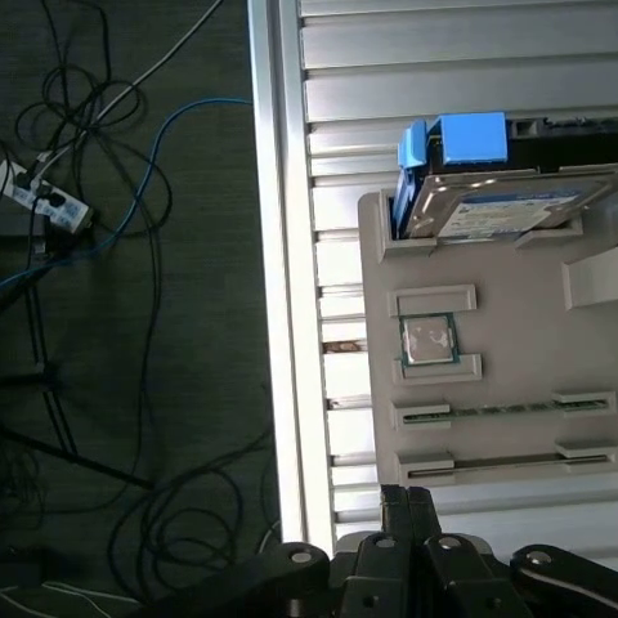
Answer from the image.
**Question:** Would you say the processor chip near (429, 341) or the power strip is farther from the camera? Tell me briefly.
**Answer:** Farther: the power strip

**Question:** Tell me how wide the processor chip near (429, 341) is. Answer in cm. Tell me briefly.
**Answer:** 3.6 centimeters

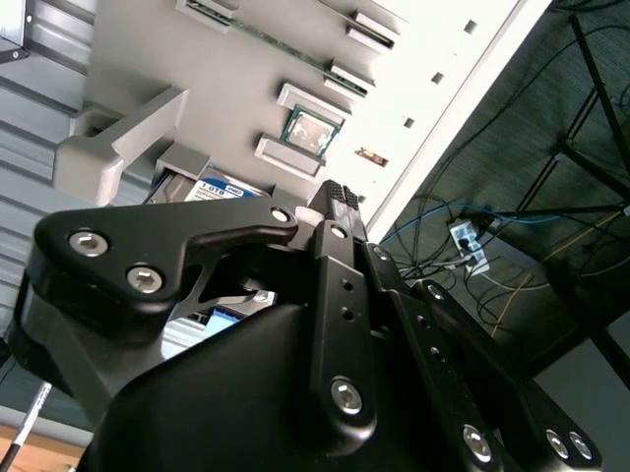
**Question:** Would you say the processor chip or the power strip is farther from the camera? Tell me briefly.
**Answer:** Farther: the power strip

